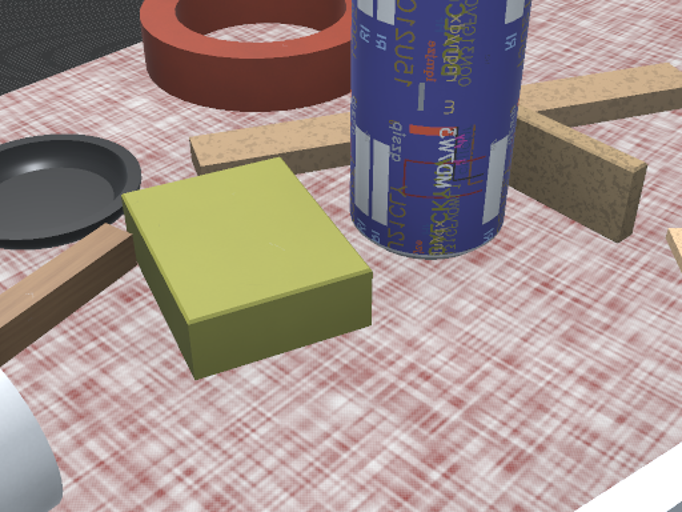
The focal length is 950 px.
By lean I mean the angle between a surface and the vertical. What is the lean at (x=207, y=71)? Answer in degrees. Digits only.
0
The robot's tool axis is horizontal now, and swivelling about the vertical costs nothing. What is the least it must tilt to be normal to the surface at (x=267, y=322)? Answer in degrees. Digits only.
0
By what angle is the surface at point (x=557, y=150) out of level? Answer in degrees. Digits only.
90
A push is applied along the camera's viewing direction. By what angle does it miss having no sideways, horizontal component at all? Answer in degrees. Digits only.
53
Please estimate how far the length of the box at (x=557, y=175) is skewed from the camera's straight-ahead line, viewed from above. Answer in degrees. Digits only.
41
